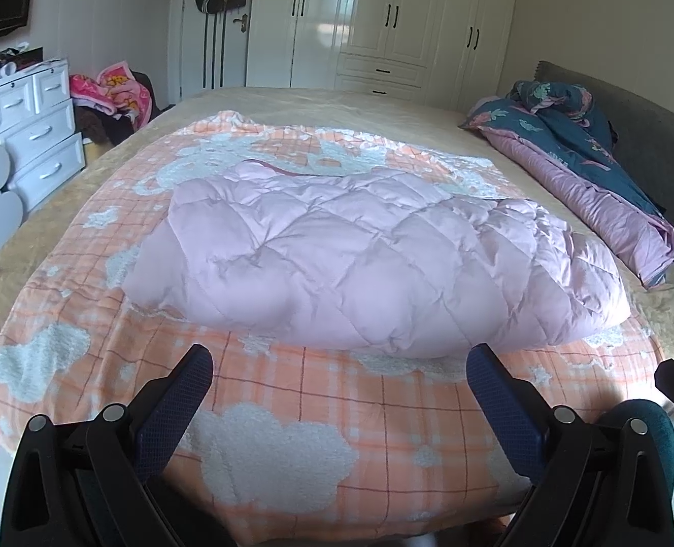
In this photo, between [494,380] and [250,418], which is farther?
[250,418]

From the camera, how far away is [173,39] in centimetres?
225.5

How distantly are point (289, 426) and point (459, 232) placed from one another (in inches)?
9.79

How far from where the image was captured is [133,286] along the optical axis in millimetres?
219

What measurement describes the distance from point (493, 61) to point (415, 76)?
84.3cm

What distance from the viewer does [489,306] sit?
25.7cm

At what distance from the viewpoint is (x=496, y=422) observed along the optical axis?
0.270ft

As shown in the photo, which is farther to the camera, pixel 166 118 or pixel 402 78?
pixel 402 78

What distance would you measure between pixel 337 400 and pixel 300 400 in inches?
1.29

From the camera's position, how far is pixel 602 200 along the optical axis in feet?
2.156

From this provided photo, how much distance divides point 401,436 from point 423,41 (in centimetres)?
295.4

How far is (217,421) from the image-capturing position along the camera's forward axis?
0.223 metres

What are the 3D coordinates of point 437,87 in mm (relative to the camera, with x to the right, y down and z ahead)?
(928, -1706, 2413)

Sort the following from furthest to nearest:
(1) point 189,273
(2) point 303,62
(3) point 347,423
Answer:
(2) point 303,62 > (3) point 347,423 > (1) point 189,273

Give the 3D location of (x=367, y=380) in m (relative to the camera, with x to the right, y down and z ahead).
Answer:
(0.028, 0.100, 0.279)

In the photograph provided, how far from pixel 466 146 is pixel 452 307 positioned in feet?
3.416

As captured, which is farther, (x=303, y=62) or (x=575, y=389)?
(x=303, y=62)

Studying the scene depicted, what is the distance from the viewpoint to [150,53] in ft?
6.623

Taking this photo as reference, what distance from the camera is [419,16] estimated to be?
76.91 inches

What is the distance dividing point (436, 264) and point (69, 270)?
0.445 meters

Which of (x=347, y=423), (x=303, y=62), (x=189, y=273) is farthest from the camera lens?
(x=303, y=62)

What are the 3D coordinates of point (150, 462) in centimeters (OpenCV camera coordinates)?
(-4.8, 5.0, 6.0)

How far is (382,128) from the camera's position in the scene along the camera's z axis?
3.369ft
